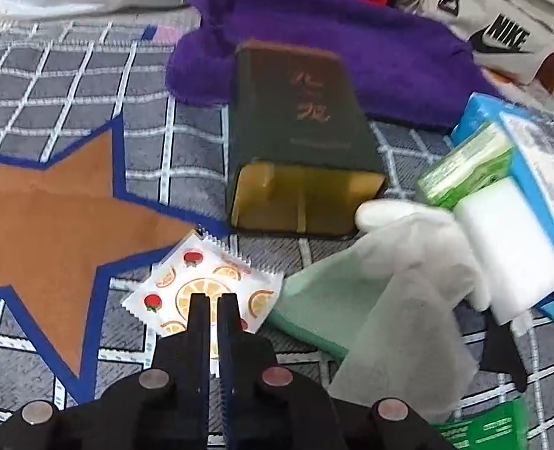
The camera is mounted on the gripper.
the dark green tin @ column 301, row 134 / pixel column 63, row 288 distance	14.6 cm
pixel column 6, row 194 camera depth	18.7 cm
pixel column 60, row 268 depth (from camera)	17.3 cm
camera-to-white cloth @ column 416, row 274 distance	18.0 cm
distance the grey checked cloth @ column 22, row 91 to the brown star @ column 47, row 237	15.7 cm
